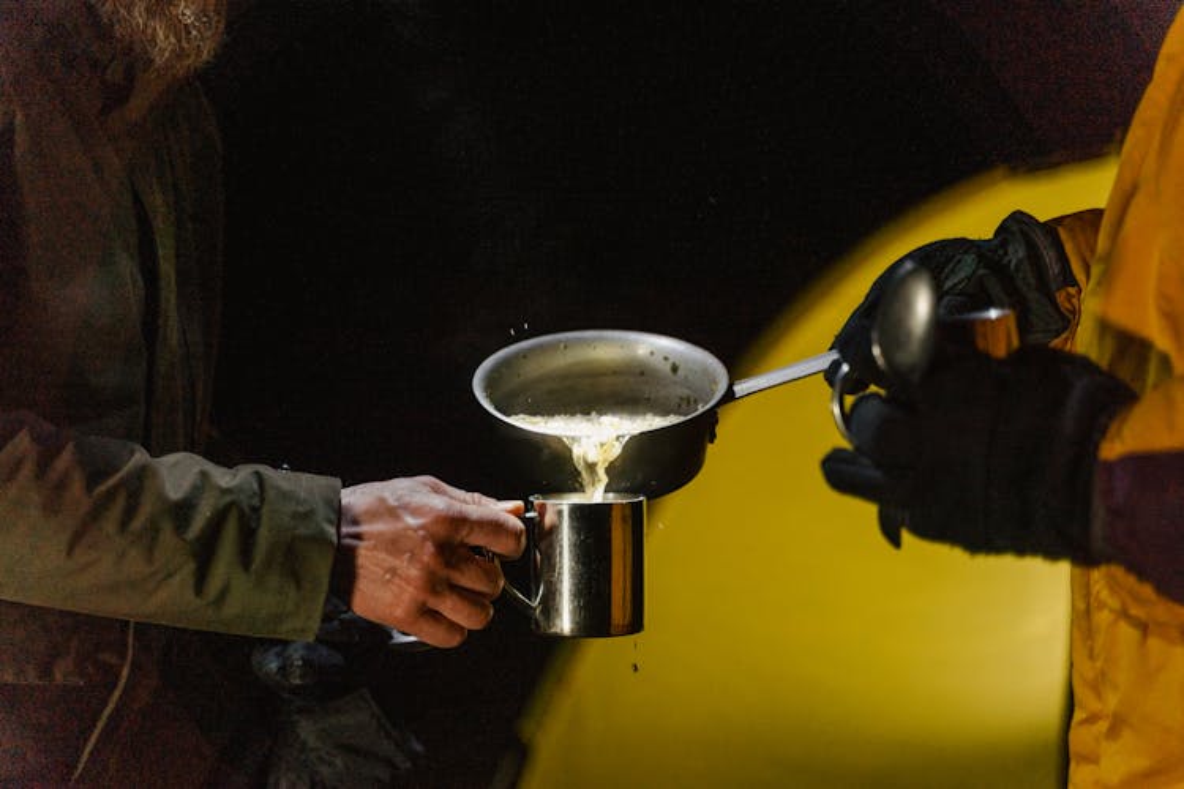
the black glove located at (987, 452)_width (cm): 10.8
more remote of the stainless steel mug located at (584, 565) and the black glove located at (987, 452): stainless steel mug
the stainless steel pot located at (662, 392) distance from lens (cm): 116.1
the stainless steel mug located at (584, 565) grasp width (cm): 7.3
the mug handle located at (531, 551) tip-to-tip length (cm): 6.5
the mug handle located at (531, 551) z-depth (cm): 104.8
